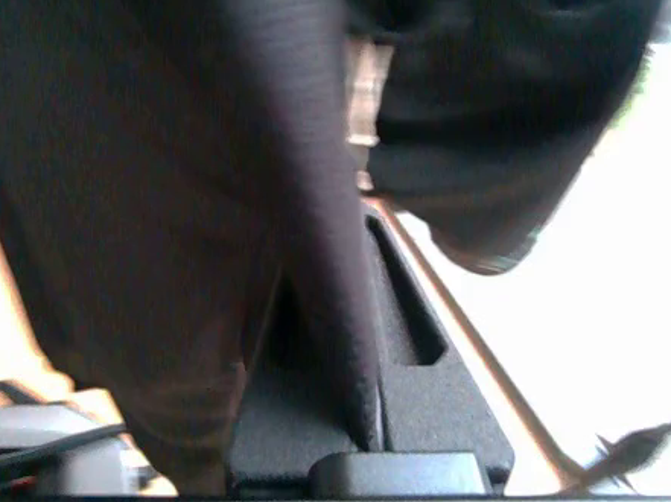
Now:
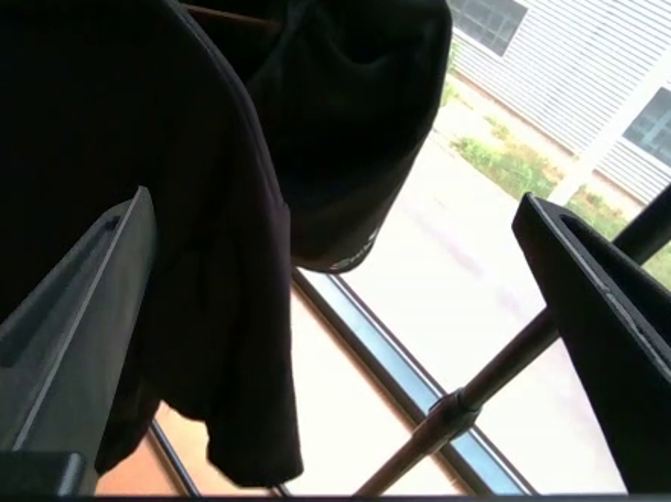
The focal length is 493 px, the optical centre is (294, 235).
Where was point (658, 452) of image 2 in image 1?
on the gripper
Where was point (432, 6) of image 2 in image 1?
out of view
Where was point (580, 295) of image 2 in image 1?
on the gripper
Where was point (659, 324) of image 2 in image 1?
on the gripper
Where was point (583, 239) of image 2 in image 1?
on the gripper
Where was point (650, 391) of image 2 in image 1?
on the gripper
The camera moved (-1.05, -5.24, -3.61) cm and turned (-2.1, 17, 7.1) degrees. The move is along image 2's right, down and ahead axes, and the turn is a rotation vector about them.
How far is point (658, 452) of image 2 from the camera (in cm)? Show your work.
Same point in image 1: it moves with the camera, so can't triangulate
Estimated depth ≈ 9.0 cm
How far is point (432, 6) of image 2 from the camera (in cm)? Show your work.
Same point in image 1: out of view, so can't triangulate
Estimated depth ≈ 41.7 cm
